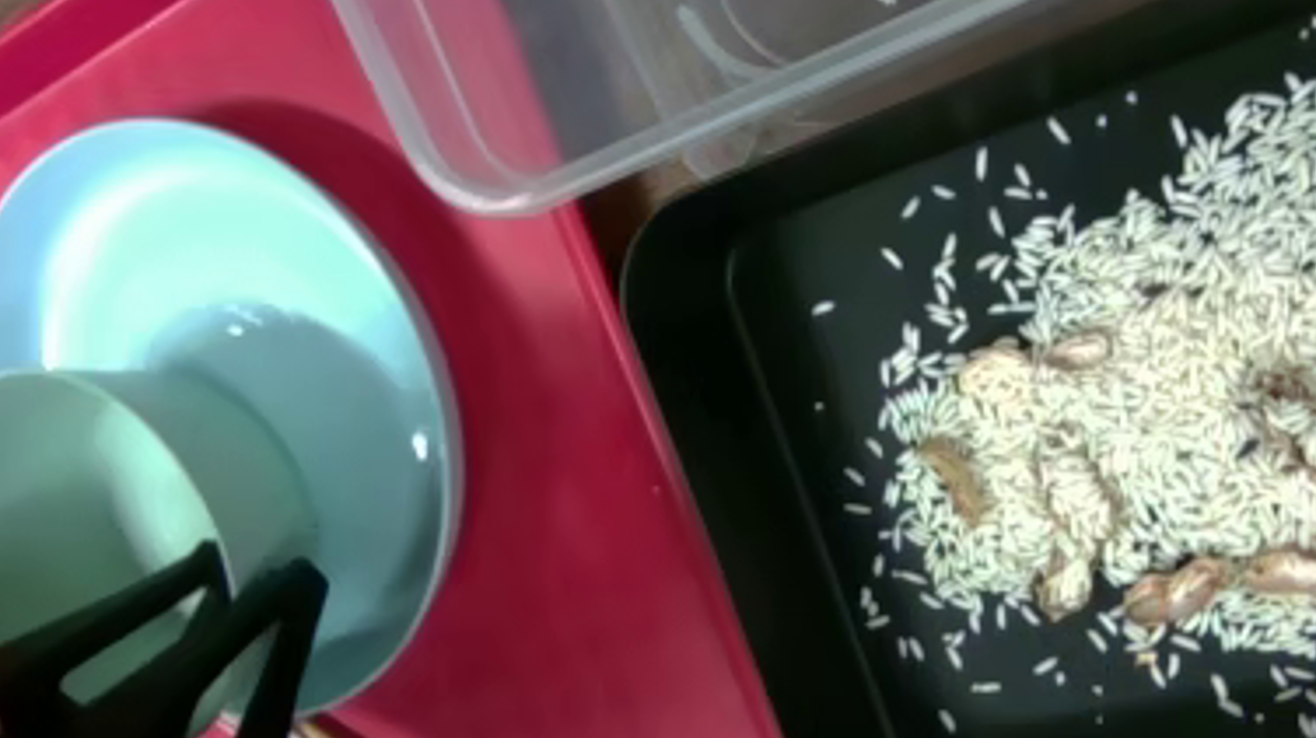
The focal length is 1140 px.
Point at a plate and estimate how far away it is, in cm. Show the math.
Position in the image: (173, 257)
Endpoints: (24, 171), (441, 575)
Span in pixels = √((441 − 24)² + (575 − 171)²) = 581 px
Actual span ≈ 17.7 cm
Depth = focal length × actual span / span in pixels = 1140 × 17.7 / 581 = 34.7 cm
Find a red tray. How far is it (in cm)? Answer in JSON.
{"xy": [568, 708], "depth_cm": 34.3}
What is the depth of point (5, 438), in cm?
32.5
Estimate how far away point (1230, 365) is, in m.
0.258
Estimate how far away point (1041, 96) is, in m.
0.257
